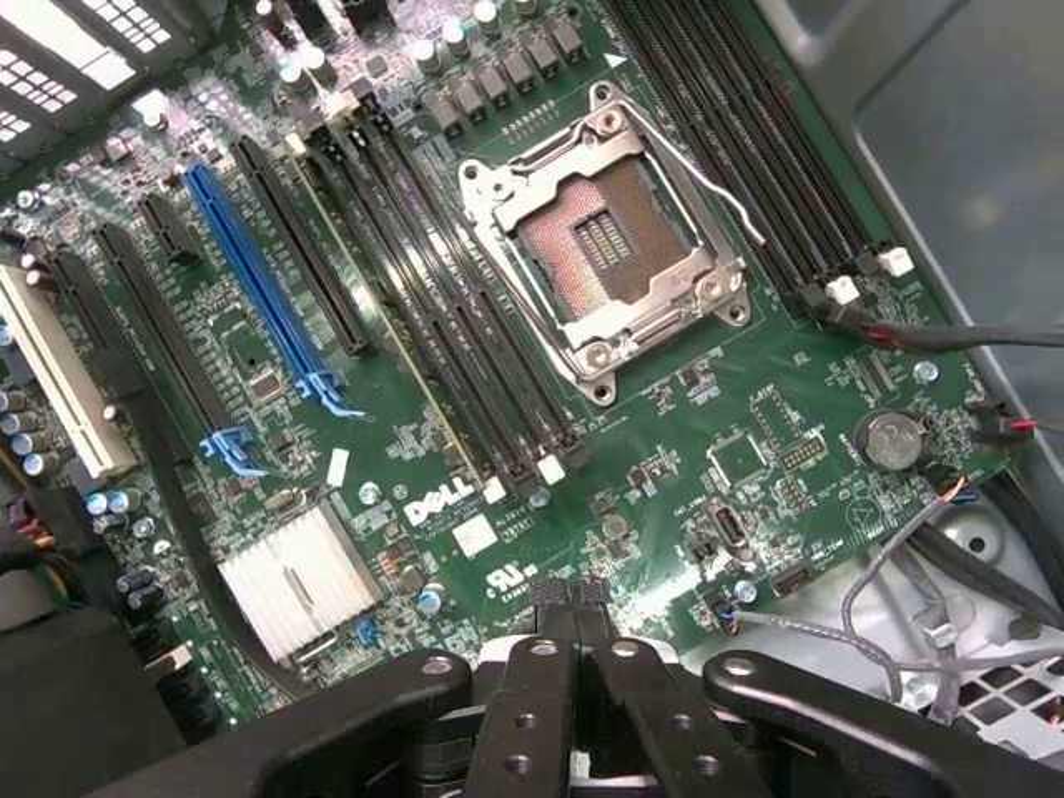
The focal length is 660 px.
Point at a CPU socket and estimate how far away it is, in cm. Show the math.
Location: (600, 233)
Endpoints: (546, 140), (664, 339)
Apparent span = sqrt((664 - 546)**2 + (339 - 140)**2) = 231 px
Real span ~ 8.4 cm
Depth = focal length * real span / apparent span = 660 * 8.4 / 231 = 24.0 cm
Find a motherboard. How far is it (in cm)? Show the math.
Location: (408, 320)
Endpoints: (108, 546), (818, 114)
Apparent span = sqrt((818 - 108)**2 + (546 - 114)**2) = 831 px
Real span ~ 31.1 cm
Depth = focal length * real span / apparent span = 660 * 31.1 / 831 = 24.7 cm
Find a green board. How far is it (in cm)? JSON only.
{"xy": [740, 419], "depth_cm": 23.7}
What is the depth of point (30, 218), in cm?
25.2
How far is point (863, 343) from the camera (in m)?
0.235
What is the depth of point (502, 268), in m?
0.228
